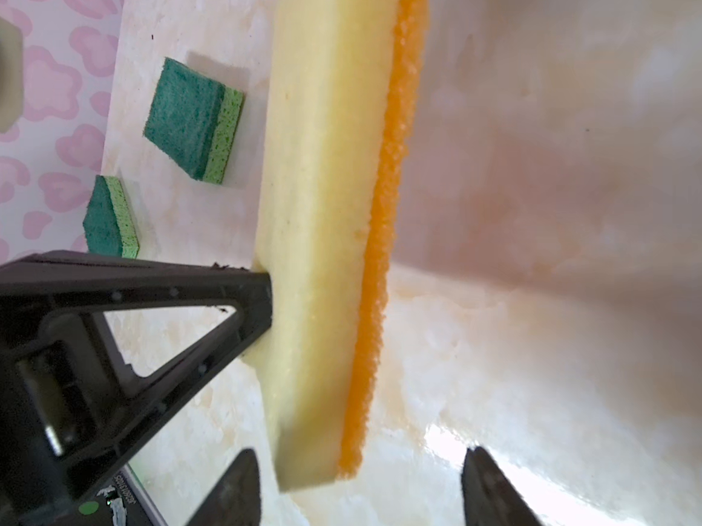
what's the real distance point 679,483 to point 59,370
Use centimetres. Roughly is fine. Format: JSON
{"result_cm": 18}
Camera-to-point 679,483 range? Use centimetres. Roughly is fine. Format: JSON
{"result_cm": 12}
Measure point 595,260 to point 71,273, straight line. Use centimetres. Roughly is fine. Format: JSON
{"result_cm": 17}
From this vantage point, how far off is point 71,273? Use centimetres. Roughly is fine. Format: JSON
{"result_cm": 12}
In this image, is point 93,279 over 20 cm away from the camera? Format: JSON
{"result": false}
What's the depth of point 59,370 in this frame? Use centimetres. Roughly is fine. Format: JSON
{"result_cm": 12}
